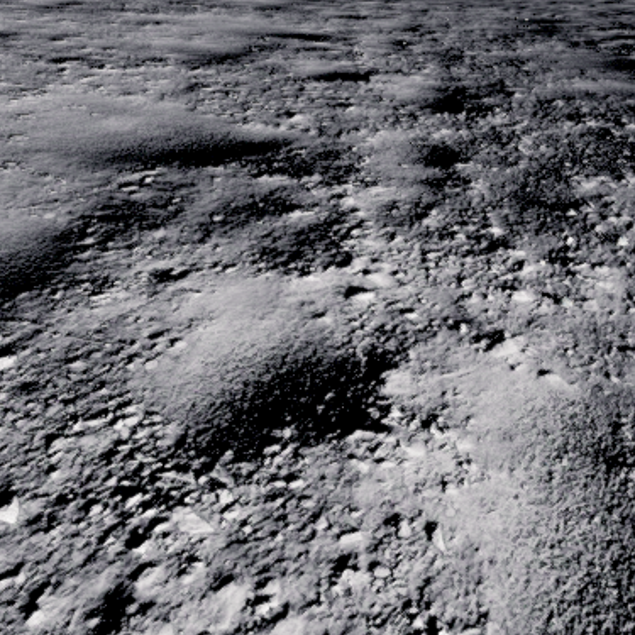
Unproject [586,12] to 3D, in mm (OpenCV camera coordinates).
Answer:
(5531, -6278, 11391)

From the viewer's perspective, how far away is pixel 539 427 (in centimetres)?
163

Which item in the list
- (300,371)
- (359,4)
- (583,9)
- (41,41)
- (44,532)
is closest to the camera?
(44,532)

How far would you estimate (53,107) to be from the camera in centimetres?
336

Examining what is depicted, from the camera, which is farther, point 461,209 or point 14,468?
point 461,209

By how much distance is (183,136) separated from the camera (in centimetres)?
320

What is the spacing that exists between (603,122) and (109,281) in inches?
159

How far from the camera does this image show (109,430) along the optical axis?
1.41 meters

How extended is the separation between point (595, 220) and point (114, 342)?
2388mm

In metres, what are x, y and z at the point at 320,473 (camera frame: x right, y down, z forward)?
(0.01, 0.40, 1.39)

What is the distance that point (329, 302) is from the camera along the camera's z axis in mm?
1983

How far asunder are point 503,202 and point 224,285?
5.55ft

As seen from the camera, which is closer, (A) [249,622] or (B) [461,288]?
(A) [249,622]

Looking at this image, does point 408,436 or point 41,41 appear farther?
point 41,41

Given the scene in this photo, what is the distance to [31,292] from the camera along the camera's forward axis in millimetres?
1812

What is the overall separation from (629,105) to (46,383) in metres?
5.15

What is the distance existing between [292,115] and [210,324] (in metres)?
2.43

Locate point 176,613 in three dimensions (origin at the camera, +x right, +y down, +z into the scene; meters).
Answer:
(-0.28, 0.60, 1.08)

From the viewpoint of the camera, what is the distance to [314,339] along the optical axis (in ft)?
5.93

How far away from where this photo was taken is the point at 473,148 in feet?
11.9

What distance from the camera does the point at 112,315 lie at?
176 cm

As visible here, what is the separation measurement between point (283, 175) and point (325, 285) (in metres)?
1.05

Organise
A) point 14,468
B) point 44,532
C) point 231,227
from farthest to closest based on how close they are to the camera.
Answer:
point 231,227
point 14,468
point 44,532
